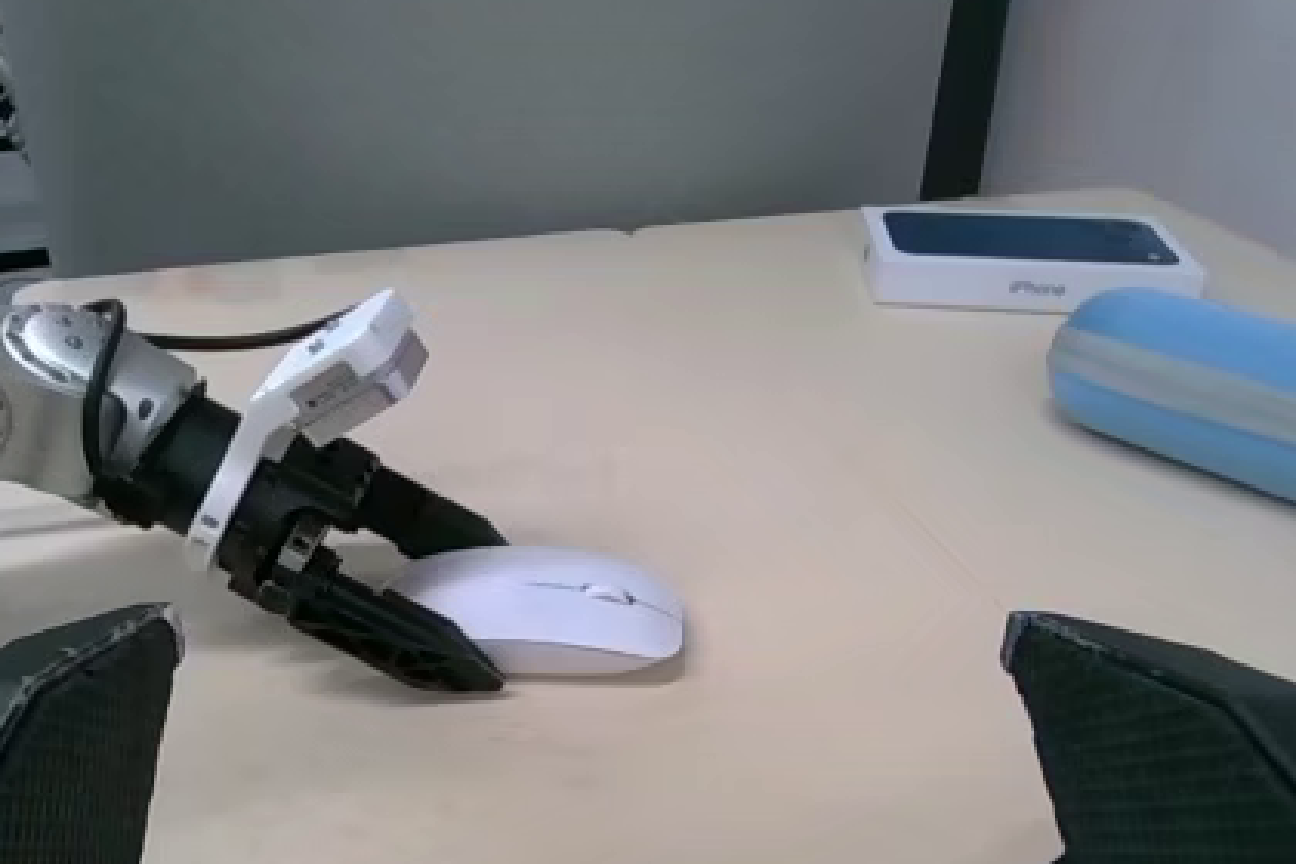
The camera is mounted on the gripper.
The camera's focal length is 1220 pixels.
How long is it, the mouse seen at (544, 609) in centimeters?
8.9 cm

